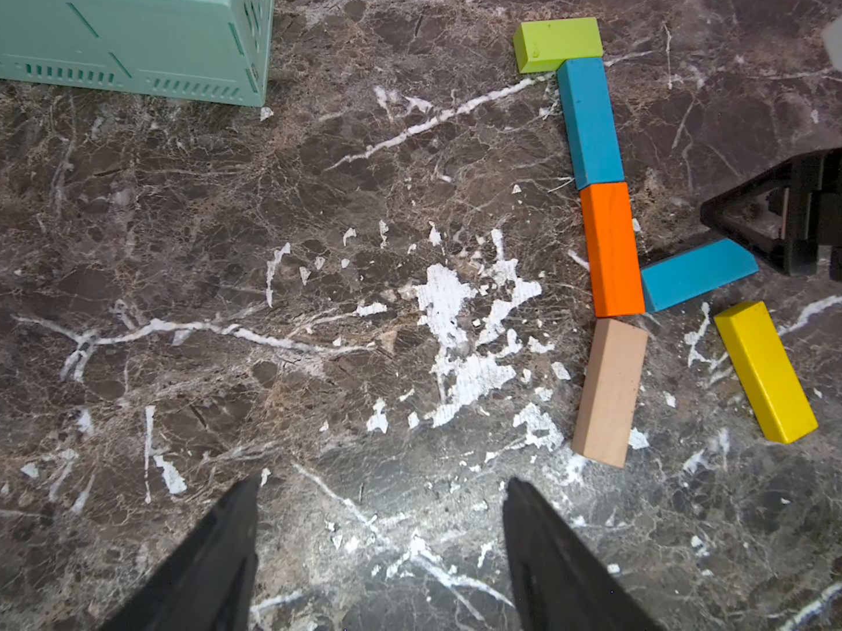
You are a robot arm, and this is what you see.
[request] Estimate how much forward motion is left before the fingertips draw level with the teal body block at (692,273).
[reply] 7.5 in.
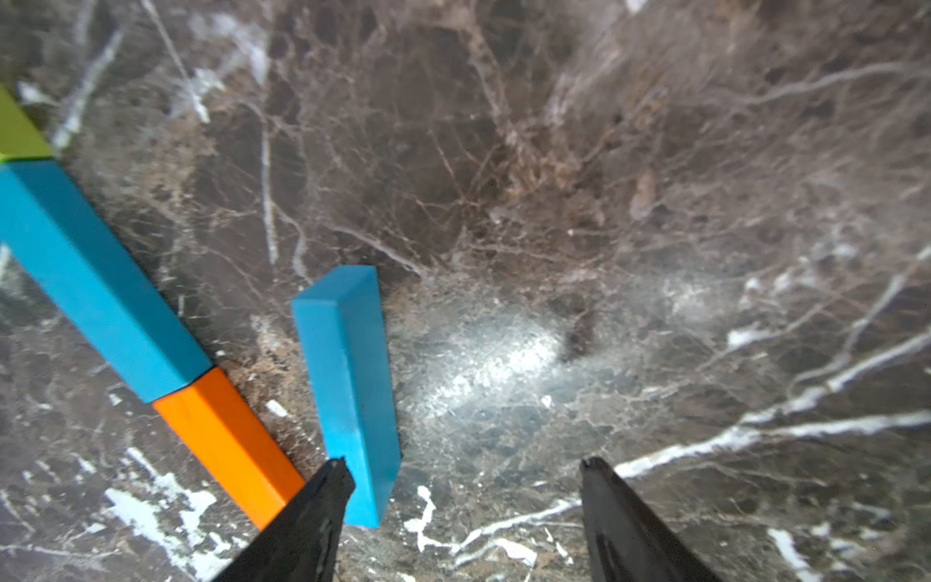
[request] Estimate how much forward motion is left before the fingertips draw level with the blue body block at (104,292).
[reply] 1.8 in.
